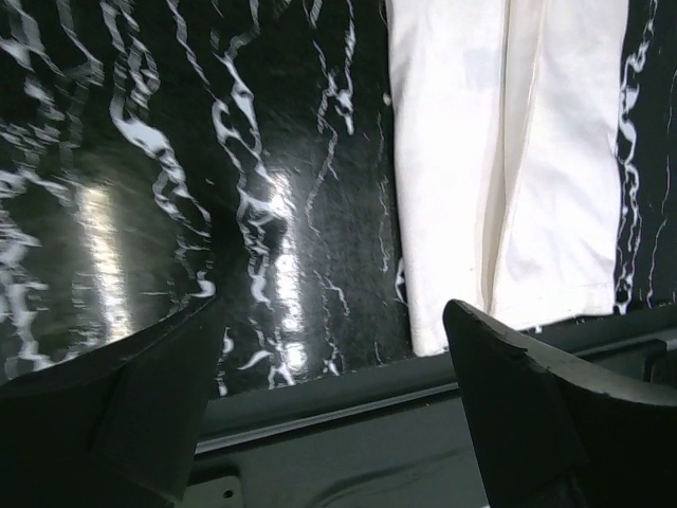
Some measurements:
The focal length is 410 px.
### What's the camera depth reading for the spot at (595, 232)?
13.8 inches

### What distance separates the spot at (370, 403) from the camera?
12.8 inches

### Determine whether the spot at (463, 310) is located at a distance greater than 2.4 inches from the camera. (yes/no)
yes

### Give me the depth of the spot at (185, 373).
4.5 inches

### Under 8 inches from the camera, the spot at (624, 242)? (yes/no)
no

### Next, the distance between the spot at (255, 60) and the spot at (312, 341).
7.4 inches

